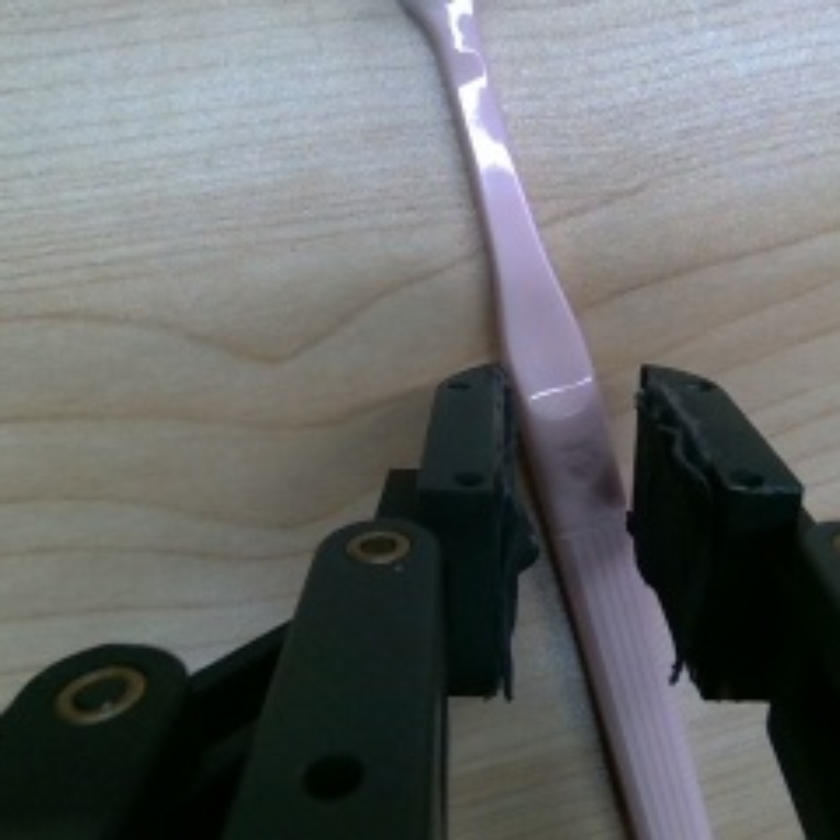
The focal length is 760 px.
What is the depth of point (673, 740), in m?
0.11
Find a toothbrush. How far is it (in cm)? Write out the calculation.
Position in the image: (544, 355)
Endpoints: (522, 427), (603, 404)
Span in the image = sqrt((603 - 522)^2 + (427 - 404)^2) = 84 px
Physical span ≈ 1.1 cm
Depth = focal length * physical span / span in the image = 760 * 1.1 / 84 = 10.0 cm
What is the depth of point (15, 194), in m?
0.10
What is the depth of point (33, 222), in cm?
10.1
